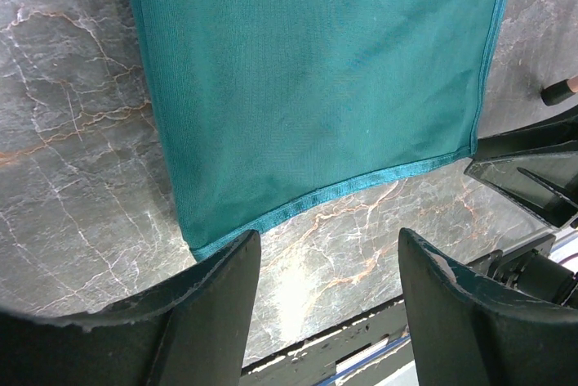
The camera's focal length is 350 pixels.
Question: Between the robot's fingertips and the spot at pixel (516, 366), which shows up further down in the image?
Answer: the spot at pixel (516, 366)

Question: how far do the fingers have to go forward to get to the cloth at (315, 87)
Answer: 8.0 centimeters

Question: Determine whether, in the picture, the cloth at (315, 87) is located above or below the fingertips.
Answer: above

